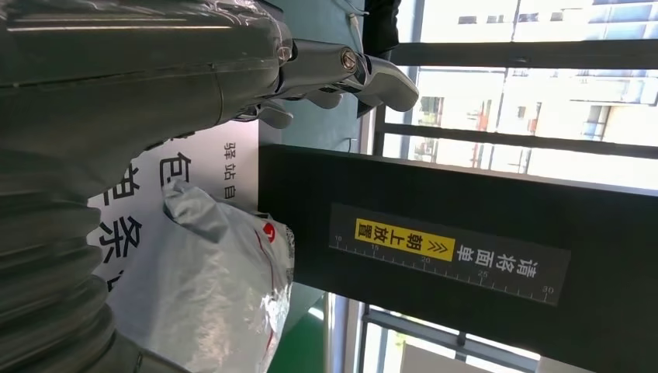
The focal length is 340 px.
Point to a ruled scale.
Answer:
(446, 259)

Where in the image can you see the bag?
[209, 279]

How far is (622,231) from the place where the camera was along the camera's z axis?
233 millimetres

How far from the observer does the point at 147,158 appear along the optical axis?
0.23m

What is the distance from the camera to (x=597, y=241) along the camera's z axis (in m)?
0.24
